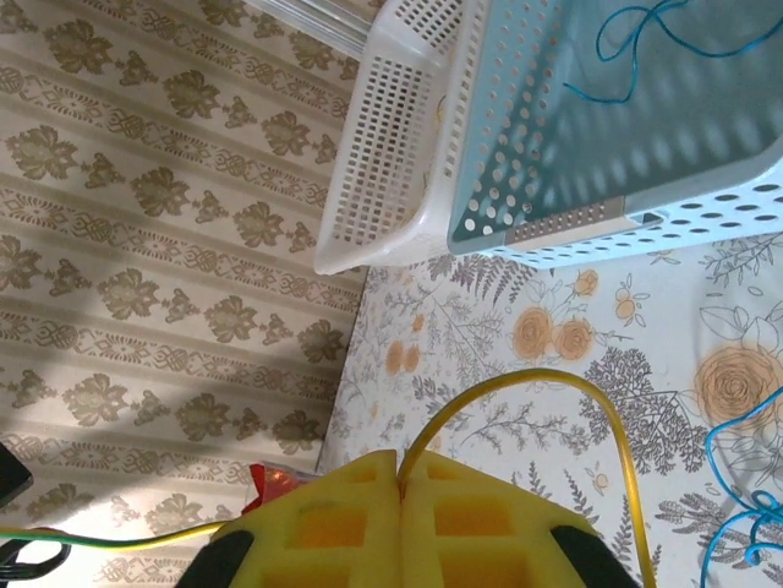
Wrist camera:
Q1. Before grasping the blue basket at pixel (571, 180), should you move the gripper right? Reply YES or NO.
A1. YES

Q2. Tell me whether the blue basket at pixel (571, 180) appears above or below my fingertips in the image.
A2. above

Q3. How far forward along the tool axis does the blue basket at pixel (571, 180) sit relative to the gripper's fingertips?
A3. 290 mm

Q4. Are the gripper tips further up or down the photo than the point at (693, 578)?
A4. up

